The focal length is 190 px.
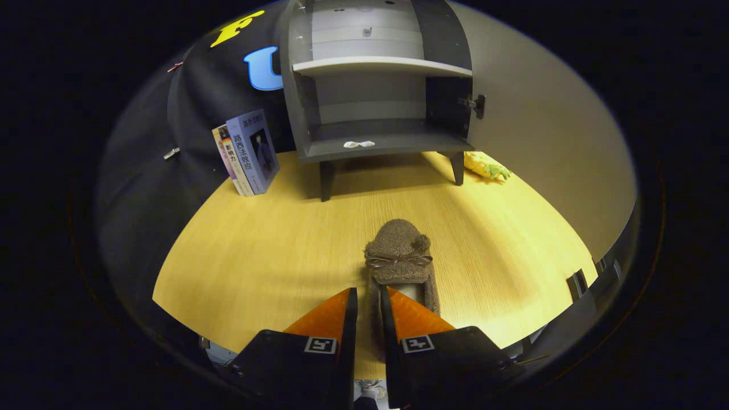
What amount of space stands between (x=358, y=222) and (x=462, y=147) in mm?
260

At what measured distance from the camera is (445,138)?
13.58 inches

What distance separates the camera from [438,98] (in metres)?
0.39

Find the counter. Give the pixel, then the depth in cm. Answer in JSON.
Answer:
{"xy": [256, 256], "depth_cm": 27.4}

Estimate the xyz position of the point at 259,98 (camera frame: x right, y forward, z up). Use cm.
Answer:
(-42.6, 49.9, 51.3)

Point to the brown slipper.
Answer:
(401, 256)

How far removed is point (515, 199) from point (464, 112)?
26.4 centimetres

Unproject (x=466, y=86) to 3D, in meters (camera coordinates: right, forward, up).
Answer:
(0.198, 0.251, 0.293)

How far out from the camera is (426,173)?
44.4cm

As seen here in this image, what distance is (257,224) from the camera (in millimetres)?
340

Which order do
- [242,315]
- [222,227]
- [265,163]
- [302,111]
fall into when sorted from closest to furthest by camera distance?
[242,315]
[302,111]
[222,227]
[265,163]

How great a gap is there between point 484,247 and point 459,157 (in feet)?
0.74

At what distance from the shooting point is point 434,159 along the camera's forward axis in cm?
50.8

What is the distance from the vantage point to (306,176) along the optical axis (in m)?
0.48

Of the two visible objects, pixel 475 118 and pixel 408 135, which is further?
pixel 408 135

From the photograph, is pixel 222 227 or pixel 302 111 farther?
pixel 222 227

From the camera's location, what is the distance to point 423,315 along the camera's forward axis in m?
0.10

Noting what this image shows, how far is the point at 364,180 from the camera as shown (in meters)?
0.43

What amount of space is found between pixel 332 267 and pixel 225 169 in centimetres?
80.3
